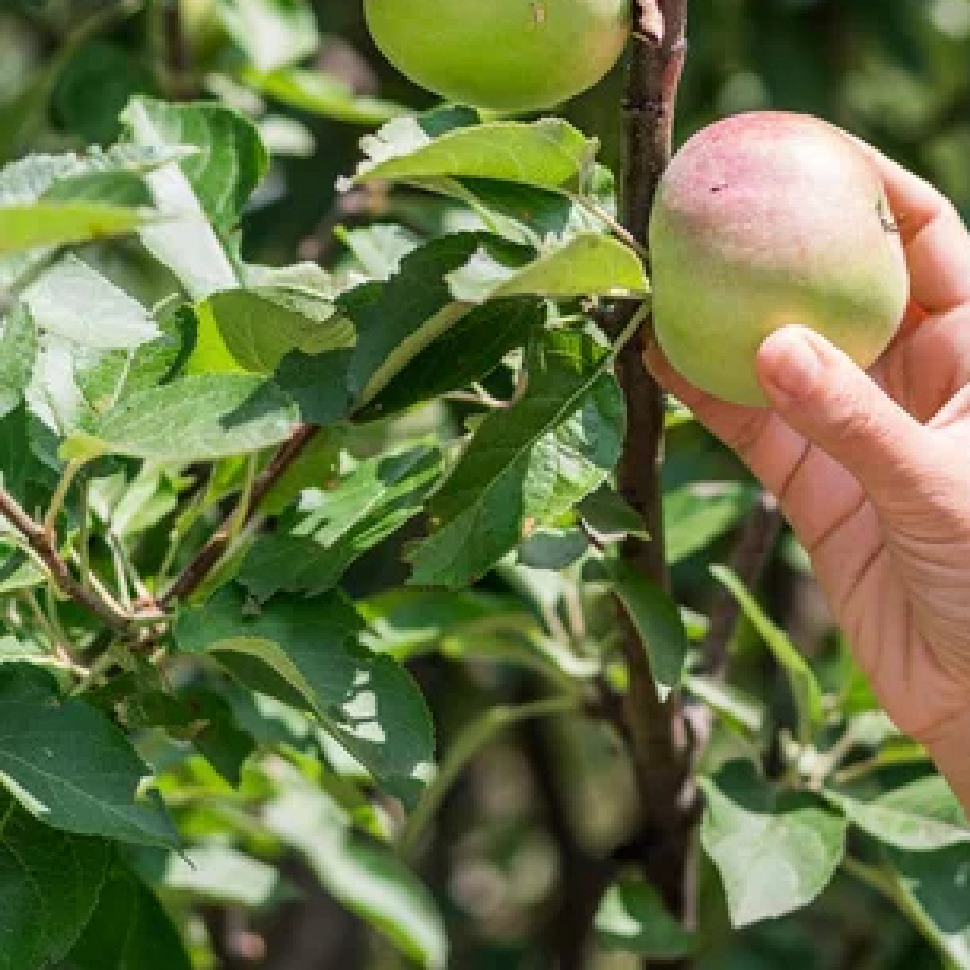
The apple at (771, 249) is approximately 7cm in width.
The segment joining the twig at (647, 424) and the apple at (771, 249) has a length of 10cm.
